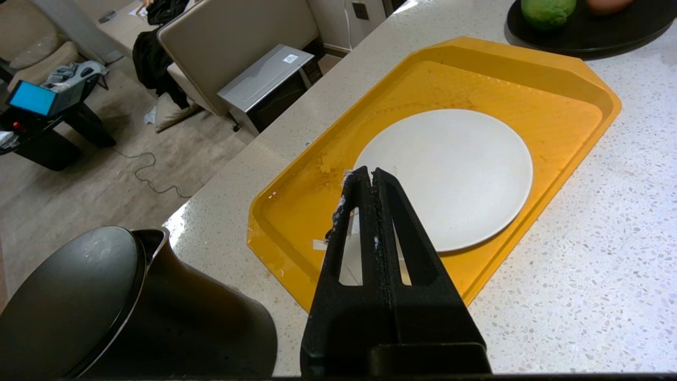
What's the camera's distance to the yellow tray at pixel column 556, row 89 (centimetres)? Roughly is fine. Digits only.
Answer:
42
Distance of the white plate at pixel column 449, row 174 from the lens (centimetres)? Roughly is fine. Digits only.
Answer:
39
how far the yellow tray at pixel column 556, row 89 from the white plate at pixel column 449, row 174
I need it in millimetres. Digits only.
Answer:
183
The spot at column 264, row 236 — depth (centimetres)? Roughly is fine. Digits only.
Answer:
40
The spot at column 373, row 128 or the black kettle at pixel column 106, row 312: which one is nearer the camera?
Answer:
black kettle at pixel column 106, row 312
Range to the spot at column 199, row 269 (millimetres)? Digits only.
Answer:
447
